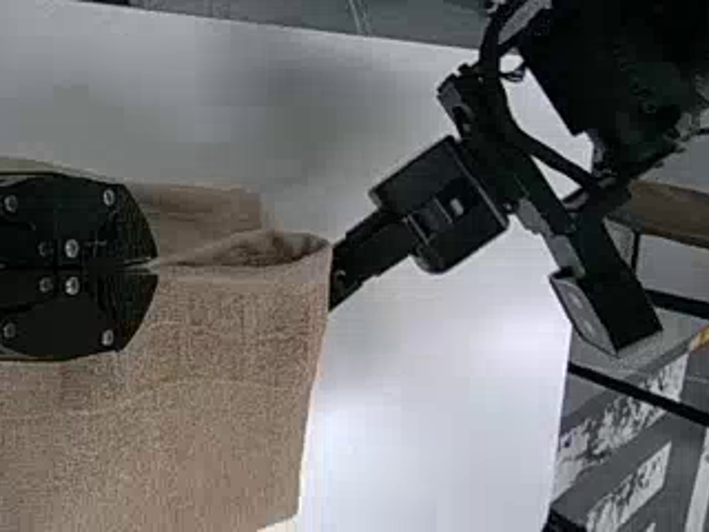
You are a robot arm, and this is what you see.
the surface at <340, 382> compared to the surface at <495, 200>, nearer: surface at <495, 200>
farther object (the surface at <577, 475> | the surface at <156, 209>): surface at <577, 475>
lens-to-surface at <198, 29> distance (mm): 258
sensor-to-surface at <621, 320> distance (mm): 254
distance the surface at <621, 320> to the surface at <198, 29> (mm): 272
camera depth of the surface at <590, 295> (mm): 252
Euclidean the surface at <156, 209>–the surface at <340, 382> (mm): 201
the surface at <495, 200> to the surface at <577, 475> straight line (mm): 3187
